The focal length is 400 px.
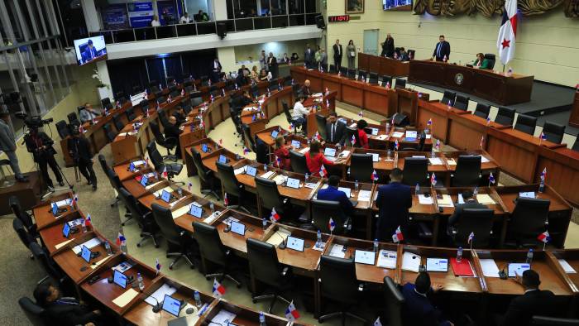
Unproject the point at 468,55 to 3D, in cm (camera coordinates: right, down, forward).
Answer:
(710, -428, 1567)

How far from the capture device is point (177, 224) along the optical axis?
234 inches

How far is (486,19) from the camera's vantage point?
567 inches

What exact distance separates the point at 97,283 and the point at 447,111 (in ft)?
28.3

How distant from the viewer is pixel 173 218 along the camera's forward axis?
19.8ft

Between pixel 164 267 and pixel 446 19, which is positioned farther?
pixel 446 19

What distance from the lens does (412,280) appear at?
4.43m

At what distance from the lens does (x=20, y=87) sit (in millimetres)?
10984

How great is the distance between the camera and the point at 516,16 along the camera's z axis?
1120cm

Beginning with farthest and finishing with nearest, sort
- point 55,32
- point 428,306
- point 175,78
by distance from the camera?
point 175,78
point 55,32
point 428,306

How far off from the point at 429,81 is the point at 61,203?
40.2 ft

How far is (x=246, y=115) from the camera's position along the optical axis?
37.5 feet

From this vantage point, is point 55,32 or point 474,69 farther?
point 55,32

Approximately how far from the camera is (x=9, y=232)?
753 centimetres

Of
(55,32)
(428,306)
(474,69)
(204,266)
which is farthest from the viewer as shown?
(55,32)

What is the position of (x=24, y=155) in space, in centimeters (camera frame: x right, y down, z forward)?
(-665, -18, 991)

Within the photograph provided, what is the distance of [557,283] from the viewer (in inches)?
168

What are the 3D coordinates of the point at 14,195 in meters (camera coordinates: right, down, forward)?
(-5.59, 0.66, 8.03)

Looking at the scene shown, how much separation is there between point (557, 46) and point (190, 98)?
471 inches

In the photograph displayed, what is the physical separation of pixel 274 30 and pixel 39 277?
1601cm

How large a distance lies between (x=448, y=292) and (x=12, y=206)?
635 cm

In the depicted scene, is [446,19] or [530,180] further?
[446,19]

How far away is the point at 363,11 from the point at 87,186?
620 inches
